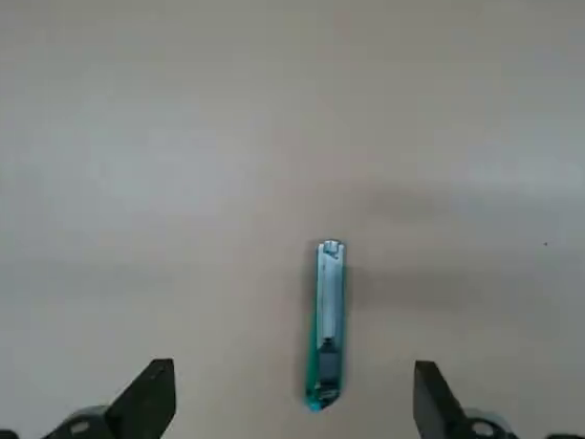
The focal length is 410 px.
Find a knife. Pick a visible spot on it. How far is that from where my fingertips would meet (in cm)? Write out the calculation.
Where the fingertips would meet: pixel (296, 367), depth ≈ 15.6 cm
Knife: pixel (327, 326), depth ≈ 38.6 cm
Forward = object depth - fingertip depth = 38.6 - 15.6 = 23.0 cm
Right of the fingertips ≈ 1.7 cm
Down from the fingertips ≈ 3.6 cm
Distance = √(forward² + right² + down²) = √(23.0² + 1.7² + 3.6²) = 23.3 cm
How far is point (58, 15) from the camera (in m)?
0.354
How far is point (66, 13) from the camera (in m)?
0.354
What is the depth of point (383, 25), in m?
0.365
